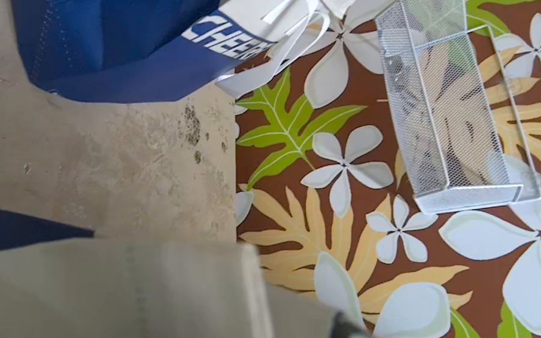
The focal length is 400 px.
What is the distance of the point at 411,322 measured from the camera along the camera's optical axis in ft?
2.114

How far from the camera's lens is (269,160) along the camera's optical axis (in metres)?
0.780

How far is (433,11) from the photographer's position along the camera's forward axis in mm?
644

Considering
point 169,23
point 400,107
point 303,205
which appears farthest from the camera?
point 303,205

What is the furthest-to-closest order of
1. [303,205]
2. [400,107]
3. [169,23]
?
[303,205] > [400,107] > [169,23]

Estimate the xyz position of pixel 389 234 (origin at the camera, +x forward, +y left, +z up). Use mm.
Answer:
(681, -174, -94)

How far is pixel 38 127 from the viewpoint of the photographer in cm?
31.5

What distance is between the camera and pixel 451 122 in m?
0.685

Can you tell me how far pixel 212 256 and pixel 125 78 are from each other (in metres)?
0.258

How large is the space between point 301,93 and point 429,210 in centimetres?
29.5

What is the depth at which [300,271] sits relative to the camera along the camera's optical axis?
0.715 metres

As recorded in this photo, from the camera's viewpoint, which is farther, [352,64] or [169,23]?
[352,64]

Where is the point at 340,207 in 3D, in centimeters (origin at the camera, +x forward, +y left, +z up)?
(71.6, -10.8, -6.0)

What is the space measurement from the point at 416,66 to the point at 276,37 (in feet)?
1.081

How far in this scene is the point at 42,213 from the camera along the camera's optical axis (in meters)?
0.312

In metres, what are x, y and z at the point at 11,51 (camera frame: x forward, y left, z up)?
(0.294, 0.214, 0.091)

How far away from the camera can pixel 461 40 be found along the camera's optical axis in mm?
708

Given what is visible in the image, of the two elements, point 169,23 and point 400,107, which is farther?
point 400,107

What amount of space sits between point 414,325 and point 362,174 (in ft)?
0.727

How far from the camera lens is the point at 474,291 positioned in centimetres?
62.8

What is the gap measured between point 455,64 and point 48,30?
62.0cm

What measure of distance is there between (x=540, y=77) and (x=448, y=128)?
0.426 feet

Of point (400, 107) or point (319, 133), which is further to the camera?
point (319, 133)
